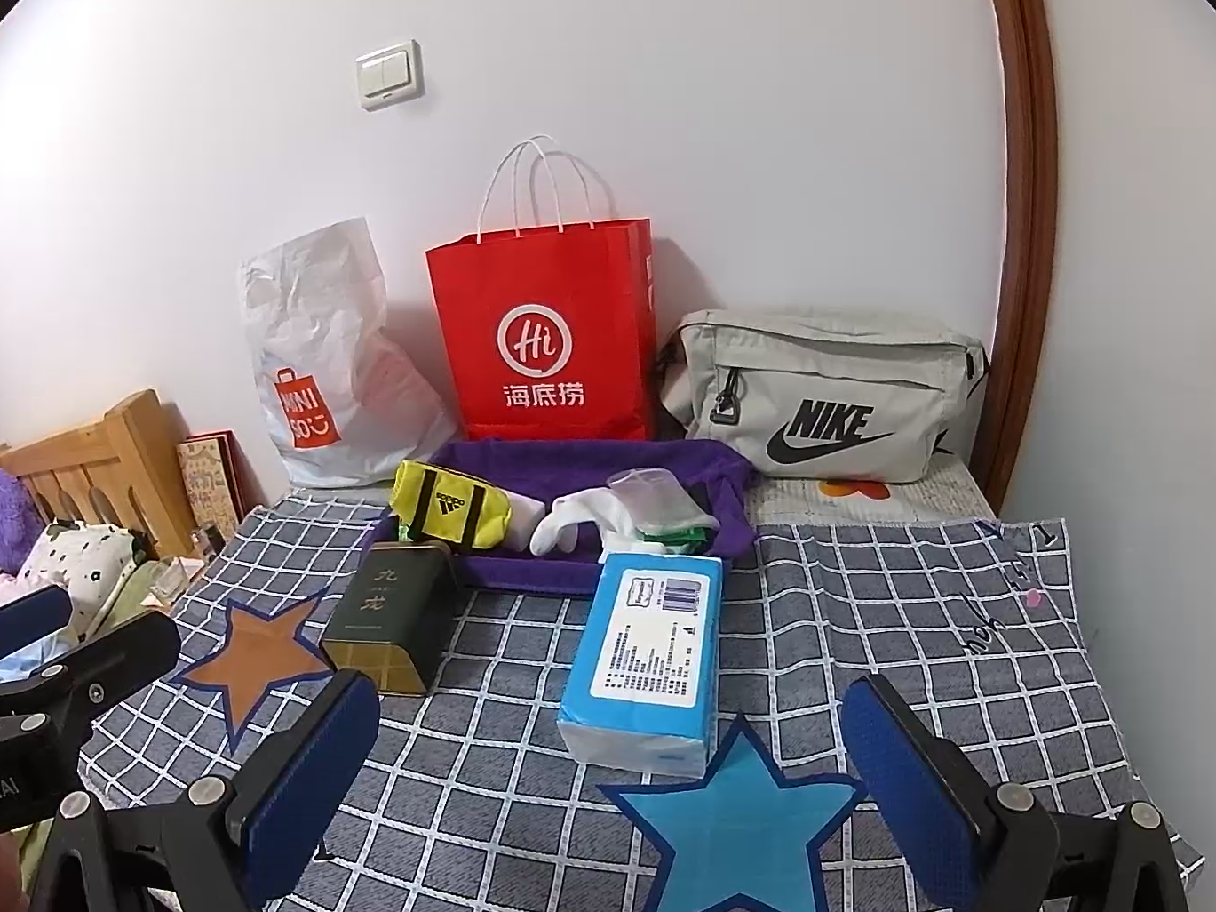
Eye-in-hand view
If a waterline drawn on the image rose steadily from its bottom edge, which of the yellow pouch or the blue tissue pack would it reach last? The yellow pouch
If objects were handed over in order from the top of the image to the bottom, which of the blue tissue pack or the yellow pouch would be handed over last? The blue tissue pack
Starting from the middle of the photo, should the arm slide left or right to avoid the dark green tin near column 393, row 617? Right
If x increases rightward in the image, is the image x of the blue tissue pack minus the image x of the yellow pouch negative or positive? Positive
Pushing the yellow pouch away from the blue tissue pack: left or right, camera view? Left
